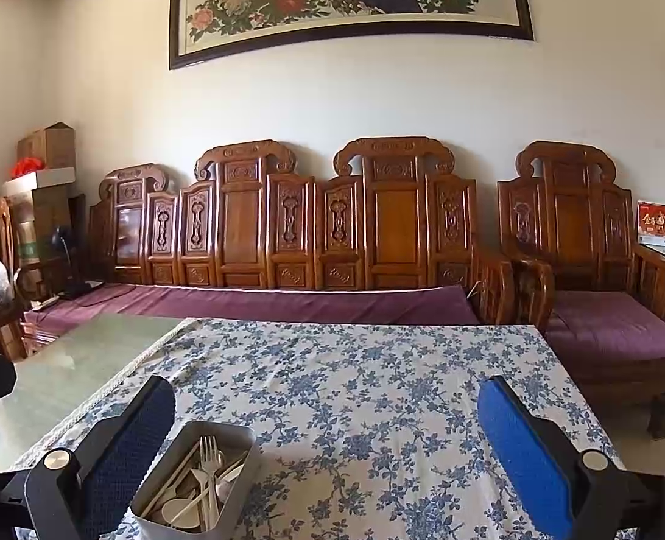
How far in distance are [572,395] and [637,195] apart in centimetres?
139.3

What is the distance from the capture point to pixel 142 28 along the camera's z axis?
162.1 centimetres

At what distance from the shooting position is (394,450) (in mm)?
519

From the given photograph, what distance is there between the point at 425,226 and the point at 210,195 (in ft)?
3.334

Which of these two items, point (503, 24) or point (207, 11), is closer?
point (503, 24)

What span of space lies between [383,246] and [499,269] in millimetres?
633

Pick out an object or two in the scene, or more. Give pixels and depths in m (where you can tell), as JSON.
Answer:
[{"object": "glass-topped table", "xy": [73, 372]}, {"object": "armchair", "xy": [609, 293], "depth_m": 1.309}, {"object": "blue-flowered cloth", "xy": [377, 414], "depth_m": 0.610}, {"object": "grey metal tin", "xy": [182, 533], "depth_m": 0.314}]

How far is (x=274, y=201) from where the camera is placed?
5.467 feet

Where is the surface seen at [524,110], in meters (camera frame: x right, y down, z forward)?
(0.850, -0.710, 1.403)

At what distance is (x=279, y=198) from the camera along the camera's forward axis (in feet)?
5.453

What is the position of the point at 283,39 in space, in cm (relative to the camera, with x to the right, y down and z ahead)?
(-22.5, -108.2, 151.5)

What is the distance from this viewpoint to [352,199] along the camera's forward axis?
5.243 ft

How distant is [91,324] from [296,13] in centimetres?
157.5

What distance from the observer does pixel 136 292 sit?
5.513 ft

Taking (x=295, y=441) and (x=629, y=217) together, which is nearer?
(x=295, y=441)

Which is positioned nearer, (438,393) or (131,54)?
(438,393)

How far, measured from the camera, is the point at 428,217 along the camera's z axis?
1530 mm

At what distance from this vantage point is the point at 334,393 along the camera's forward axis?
26.69 inches
